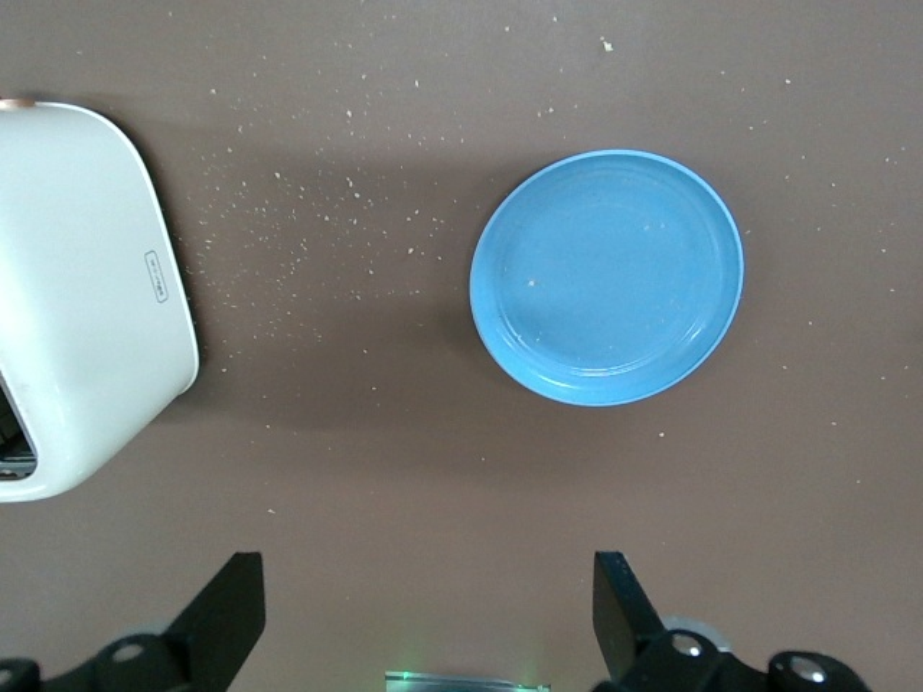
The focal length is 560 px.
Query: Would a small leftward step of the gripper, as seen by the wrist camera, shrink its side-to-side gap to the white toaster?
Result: yes
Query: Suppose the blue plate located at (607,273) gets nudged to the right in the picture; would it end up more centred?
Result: no
